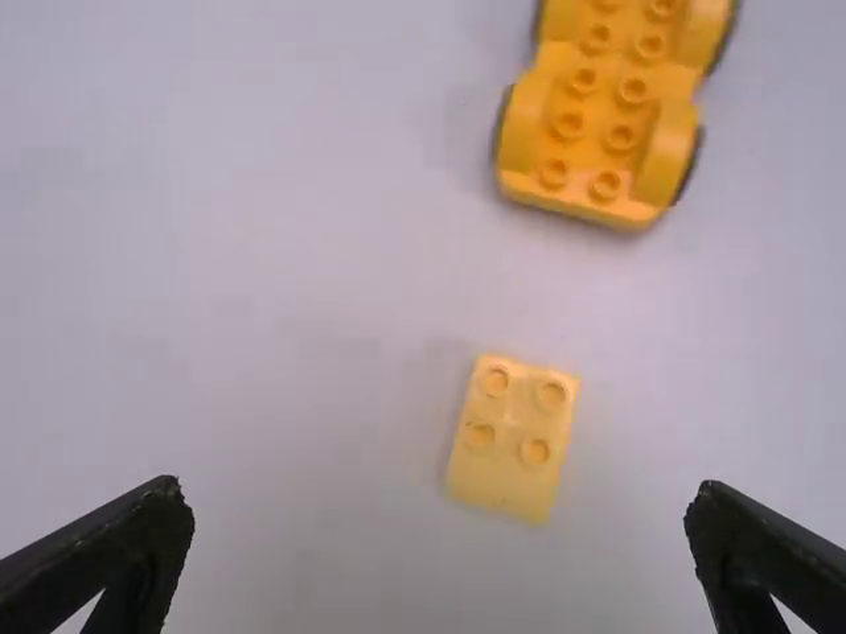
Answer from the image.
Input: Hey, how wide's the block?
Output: About 1.3 inches.
